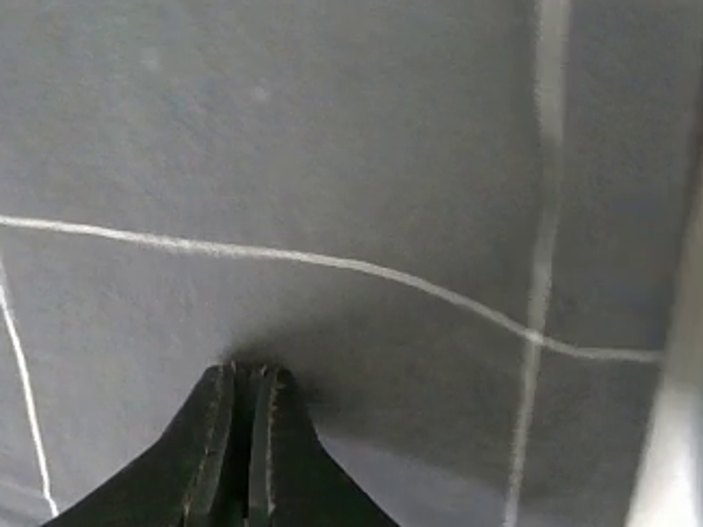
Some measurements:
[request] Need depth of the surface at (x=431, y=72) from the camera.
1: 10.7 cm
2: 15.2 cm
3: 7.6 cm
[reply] 1: 10.7 cm
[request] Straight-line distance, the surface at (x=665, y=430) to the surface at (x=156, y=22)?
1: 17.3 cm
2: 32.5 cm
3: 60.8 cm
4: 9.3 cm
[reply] 4: 9.3 cm
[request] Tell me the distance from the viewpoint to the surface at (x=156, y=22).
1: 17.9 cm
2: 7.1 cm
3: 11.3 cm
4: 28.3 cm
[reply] 3: 11.3 cm
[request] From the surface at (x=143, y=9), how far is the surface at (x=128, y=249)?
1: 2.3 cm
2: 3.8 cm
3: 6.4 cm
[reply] 2: 3.8 cm
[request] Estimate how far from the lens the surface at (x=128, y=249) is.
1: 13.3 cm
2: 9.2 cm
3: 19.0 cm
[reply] 1: 13.3 cm
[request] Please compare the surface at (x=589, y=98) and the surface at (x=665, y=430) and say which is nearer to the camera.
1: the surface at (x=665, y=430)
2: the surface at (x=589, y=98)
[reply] 2: the surface at (x=589, y=98)
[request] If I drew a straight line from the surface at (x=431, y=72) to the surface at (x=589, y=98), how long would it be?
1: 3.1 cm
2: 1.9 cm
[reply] 2: 1.9 cm
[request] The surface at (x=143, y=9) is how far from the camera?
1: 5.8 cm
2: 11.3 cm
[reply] 2: 11.3 cm
